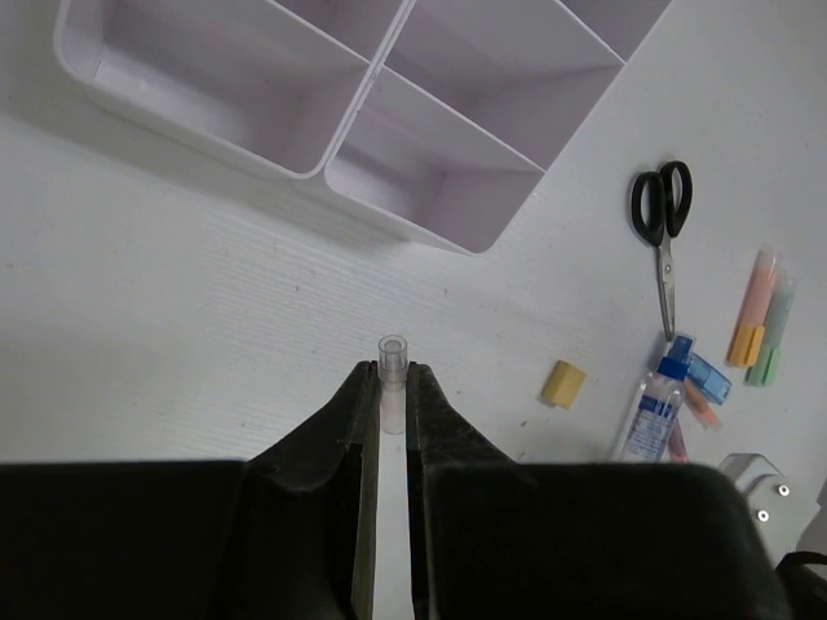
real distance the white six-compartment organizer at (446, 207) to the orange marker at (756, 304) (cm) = 37
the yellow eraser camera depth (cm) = 39
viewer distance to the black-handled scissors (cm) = 40
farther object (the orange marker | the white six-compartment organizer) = orange marker
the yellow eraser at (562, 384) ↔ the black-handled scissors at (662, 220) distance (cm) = 16
